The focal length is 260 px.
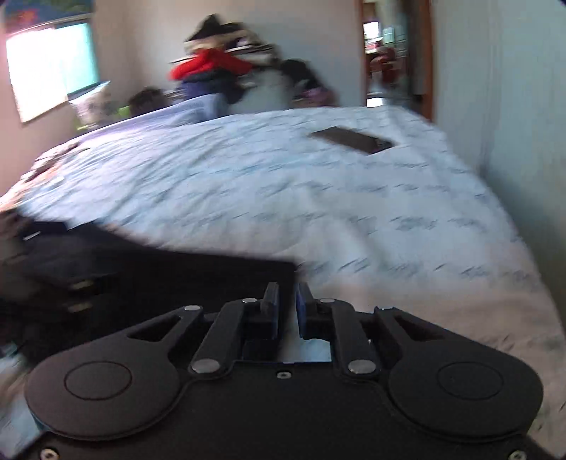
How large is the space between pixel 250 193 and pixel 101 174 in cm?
50.6

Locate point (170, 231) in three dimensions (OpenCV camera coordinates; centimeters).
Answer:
(-14.2, 0.2, 30.4)

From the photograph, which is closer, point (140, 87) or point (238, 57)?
point (238, 57)

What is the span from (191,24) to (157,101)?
1026 mm

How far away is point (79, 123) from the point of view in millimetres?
1919

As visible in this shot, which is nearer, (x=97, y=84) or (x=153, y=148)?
(x=153, y=148)

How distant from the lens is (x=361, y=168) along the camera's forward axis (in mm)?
353

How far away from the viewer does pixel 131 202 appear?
1.280 feet

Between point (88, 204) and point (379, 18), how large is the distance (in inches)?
185.32

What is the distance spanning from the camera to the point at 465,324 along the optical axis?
0.484 feet

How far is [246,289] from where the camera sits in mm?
184

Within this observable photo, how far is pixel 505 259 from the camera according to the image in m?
0.181

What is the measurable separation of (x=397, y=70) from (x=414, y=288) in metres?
4.689

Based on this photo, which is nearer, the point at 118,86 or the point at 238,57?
the point at 238,57

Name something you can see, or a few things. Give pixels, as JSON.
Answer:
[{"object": "window", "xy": [46, 67]}, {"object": "pants", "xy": [170, 276]}]

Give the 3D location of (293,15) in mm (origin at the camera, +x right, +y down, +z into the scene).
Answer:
(75, -2069, 1913)

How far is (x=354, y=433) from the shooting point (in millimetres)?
36

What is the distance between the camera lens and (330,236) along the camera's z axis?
249 millimetres
